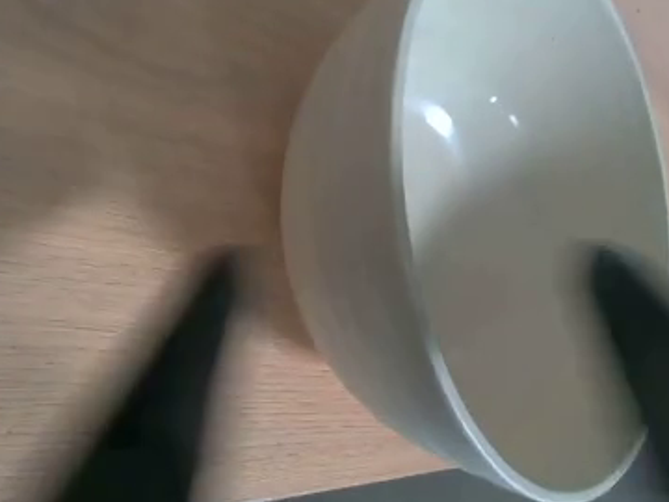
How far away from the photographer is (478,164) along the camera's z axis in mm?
201

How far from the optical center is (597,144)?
0.193m

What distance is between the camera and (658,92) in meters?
0.402

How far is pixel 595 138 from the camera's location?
19.3cm
